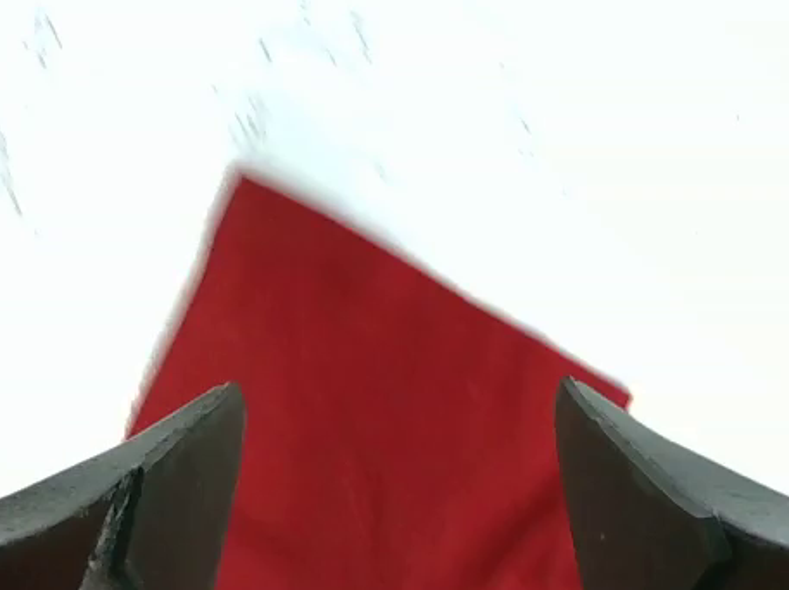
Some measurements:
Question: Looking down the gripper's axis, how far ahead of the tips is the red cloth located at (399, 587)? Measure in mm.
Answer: About 8 millimetres.

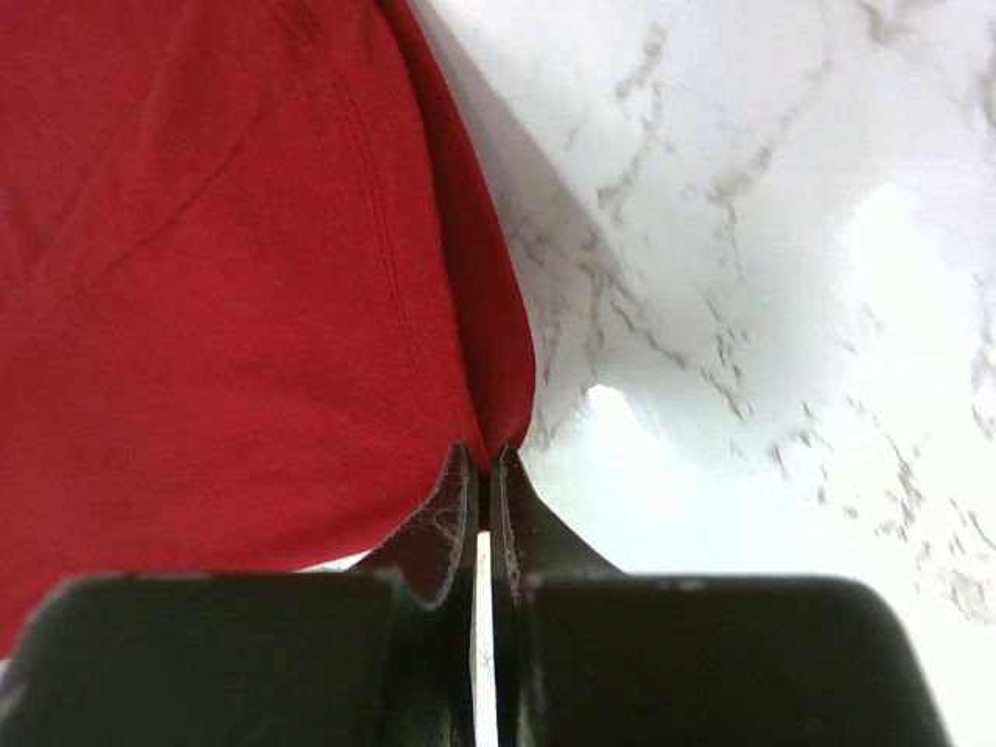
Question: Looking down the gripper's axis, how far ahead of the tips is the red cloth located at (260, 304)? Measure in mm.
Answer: About 64 millimetres.

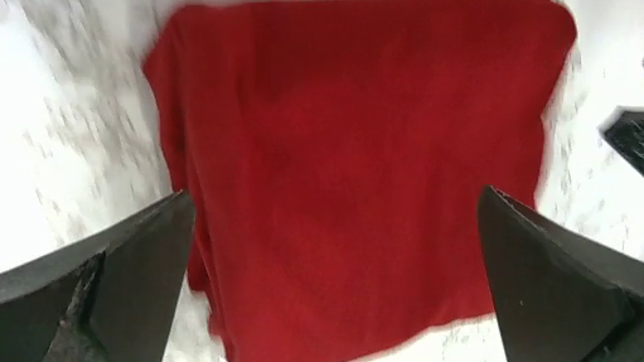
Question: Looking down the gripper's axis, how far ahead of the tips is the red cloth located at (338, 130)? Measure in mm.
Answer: About 58 millimetres.

